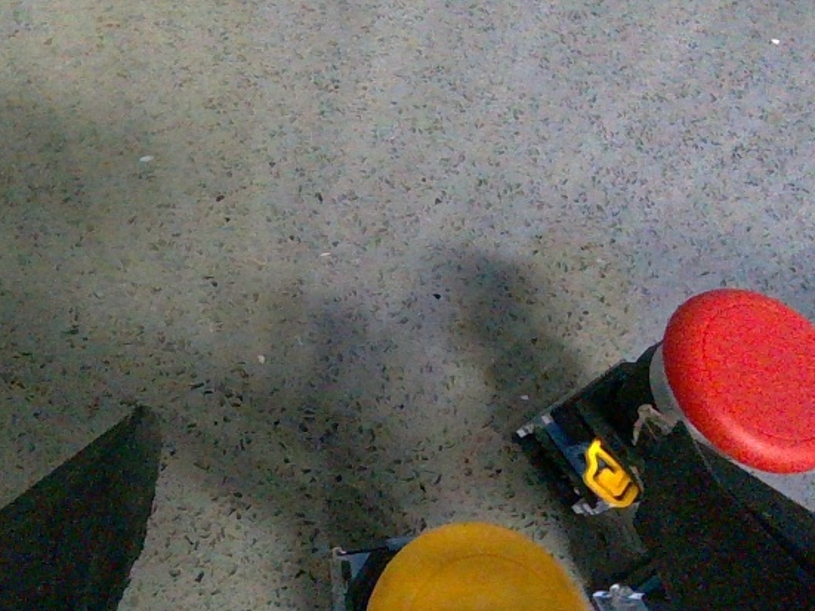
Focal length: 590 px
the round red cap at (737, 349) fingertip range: 73 mm
